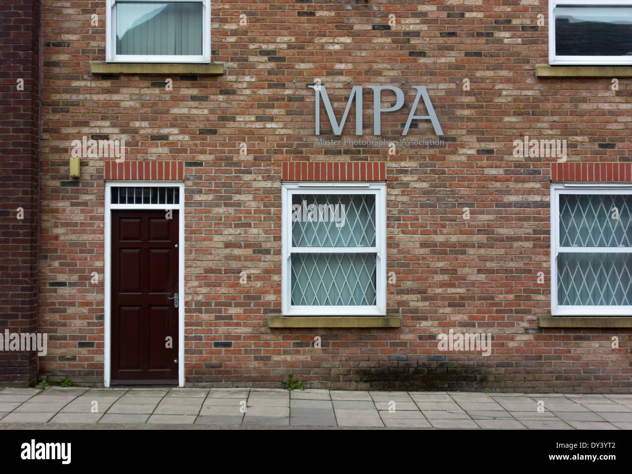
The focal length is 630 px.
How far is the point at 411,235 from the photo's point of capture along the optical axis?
8.10m

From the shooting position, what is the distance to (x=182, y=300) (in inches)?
316

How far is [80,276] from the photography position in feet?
26.1

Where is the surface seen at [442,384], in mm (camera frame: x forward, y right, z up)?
(8025, 1625, -1882)

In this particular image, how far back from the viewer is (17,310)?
25.3 ft

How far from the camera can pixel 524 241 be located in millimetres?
8123

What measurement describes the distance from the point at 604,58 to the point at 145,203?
20.8 ft

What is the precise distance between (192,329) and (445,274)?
331cm

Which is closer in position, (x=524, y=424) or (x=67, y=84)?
(x=524, y=424)

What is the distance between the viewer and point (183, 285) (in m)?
8.01

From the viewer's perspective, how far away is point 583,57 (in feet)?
27.3

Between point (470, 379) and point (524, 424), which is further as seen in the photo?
point (470, 379)

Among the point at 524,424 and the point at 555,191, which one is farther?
the point at 555,191

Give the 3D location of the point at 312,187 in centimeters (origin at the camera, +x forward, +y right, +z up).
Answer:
(811, -5, 64)

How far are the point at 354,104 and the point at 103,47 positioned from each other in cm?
329

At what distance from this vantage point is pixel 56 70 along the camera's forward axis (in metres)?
8.01

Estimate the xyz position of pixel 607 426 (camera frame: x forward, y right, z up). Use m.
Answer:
(6.62, 3.09, -2.00)

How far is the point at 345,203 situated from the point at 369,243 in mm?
618

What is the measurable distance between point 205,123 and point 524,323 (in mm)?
4837

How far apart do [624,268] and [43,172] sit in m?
7.67

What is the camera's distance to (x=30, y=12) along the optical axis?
25.6 feet
